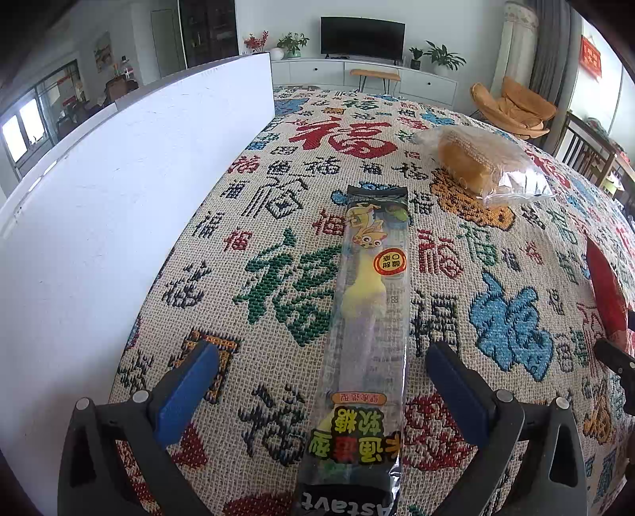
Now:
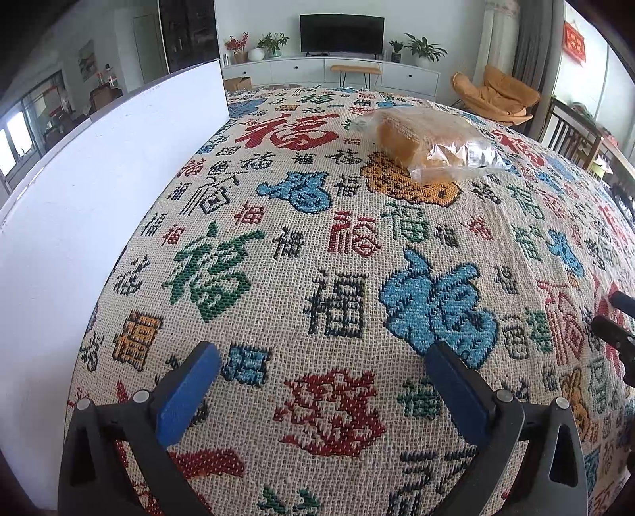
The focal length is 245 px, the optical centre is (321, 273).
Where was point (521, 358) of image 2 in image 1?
[568, 371]
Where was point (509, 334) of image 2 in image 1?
[560, 350]
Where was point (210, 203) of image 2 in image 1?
[279, 206]
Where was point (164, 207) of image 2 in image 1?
[218, 205]
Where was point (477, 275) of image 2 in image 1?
[536, 298]
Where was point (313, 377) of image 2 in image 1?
[423, 398]
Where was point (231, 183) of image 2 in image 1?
[299, 187]
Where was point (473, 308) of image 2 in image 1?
[536, 328]
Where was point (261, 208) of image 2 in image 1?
[342, 219]
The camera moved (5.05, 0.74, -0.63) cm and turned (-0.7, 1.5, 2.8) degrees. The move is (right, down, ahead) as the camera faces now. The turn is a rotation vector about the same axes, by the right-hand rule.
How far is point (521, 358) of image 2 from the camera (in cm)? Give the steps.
Same point in image 1: (568, 371)
Lens distortion: too large to triangulate
Depth ≈ 10.0 cm
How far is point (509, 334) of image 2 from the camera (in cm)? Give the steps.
Same point in image 1: (560, 350)
Lens distortion: too large to triangulate
Depth ≈ 11.0 cm
